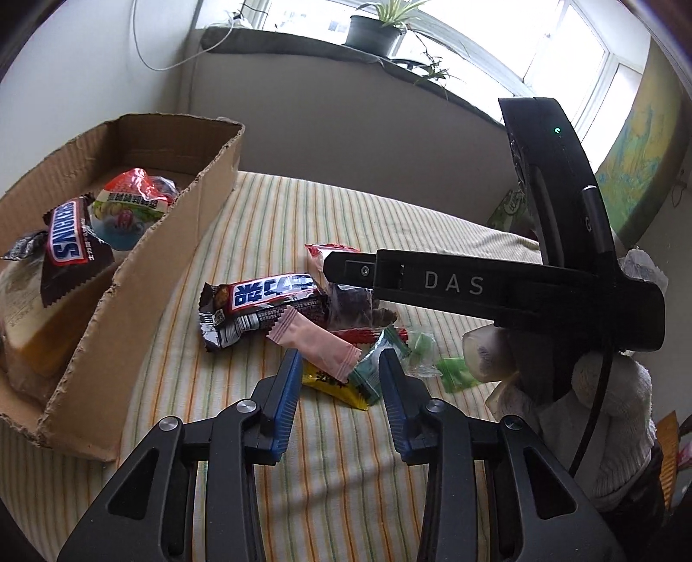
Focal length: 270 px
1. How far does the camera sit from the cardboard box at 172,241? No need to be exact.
~5 inches
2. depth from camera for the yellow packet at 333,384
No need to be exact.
~5 inches
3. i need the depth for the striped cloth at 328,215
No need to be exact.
~10 inches
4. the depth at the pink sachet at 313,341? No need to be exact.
~5 inches
